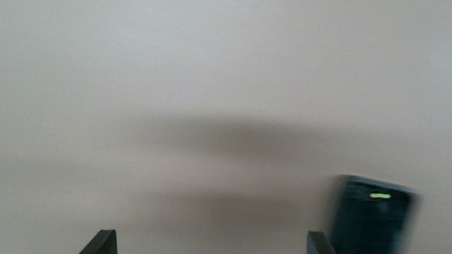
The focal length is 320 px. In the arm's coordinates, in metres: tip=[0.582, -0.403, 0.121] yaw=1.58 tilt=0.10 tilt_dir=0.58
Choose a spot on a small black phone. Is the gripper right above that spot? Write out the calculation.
Small black phone: pixel (367, 235)
Where the gripper would land: (213, 158)
Gap right in the image ≈ 0.139 m
Gap up in the image ≈ -0.071 m
Image right, in the arm's axes = (cos(yaw), sin(yaw)) = (cos(1.58), sin(1.58)) = (-0.009, 1.000)
Image up, in the arm's axes = (-sin(yaw), cos(yaw)) = (-1.000, -0.009)
Move = gap right × image right + gap up × image up = 0.139 × (-0.009, 1.000) + (-0.071) × (-1.000, -0.009) = (0.070, 0.140) m
New position = tip + move = (0.582, -0.403) + (0.070, 0.140) = (0.652, -0.263) m
Length of the move = √(0.070² + 0.140²) = 0.157 m
Lined up (within 0.02 m)? 0.157 ≥ 0.02, so no
